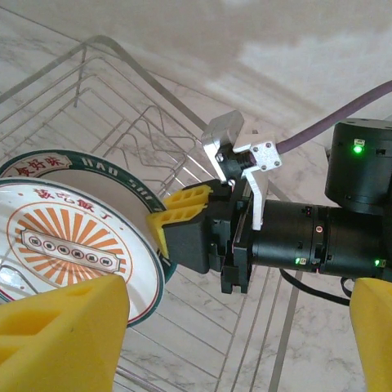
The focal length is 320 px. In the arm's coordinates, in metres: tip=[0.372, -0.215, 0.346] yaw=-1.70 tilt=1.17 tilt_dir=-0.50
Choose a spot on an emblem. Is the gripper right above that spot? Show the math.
Emblem: pixel (54, 245)
Spot straight below the gripper: (27, 346)
Gap right in the image ≈ -0.019 m, after correcting for the viewing angle (in raw pixels, the point is right of the landing spot)
Gap up in the image ≈ 0.074 m
Image right, in the arm's axes = (cos(yaw), sin(yaw)) = (cos(-1.70), sin(-1.70)) = (-0.129, -0.992)
Image up, in the arm's axes = (-sin(yaw), cos(yaw)) = (0.992, -0.129)
Move = gap right × image right + gap up × image up = -0.019 × (-0.129, -0.992) + 0.074 × (0.992, -0.129) = (0.076, 0.009) m
Goal = tip + move = (0.372, -0.215) + (0.076, 0.009) = (0.448, -0.206) m
Distance to move = √(0.076² + 0.009²) = 0.077 m
Lined up (within 0.02 m)? 0.077 ≥ 0.02, so no
